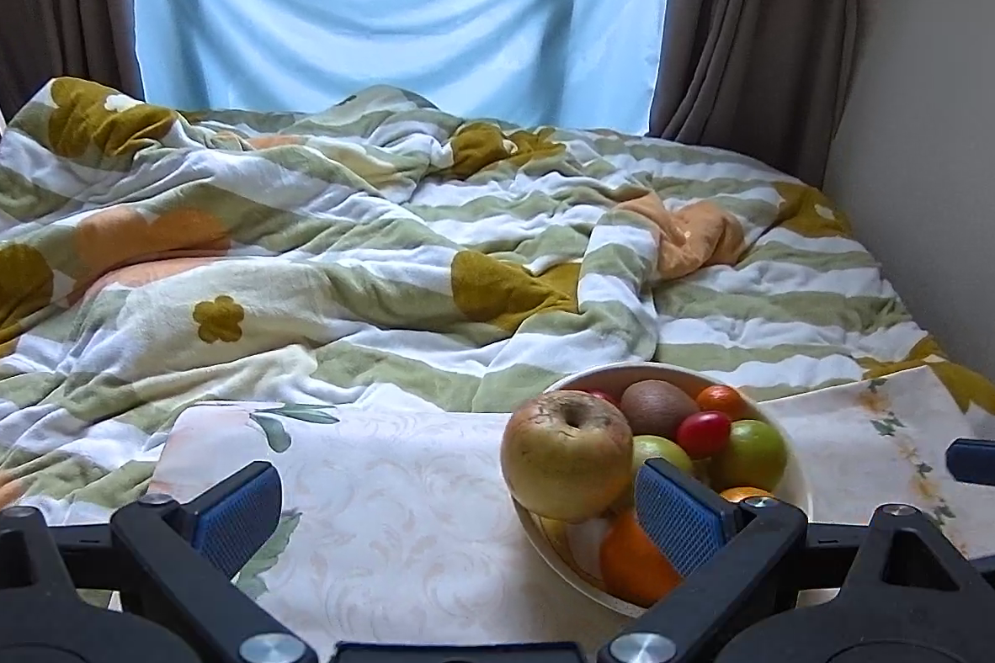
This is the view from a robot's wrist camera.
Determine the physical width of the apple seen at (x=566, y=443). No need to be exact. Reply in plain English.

67 mm

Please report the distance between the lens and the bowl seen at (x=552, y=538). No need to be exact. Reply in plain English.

Looks like 334 mm.

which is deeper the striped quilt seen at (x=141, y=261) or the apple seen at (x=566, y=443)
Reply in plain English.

The striped quilt lies farther out.

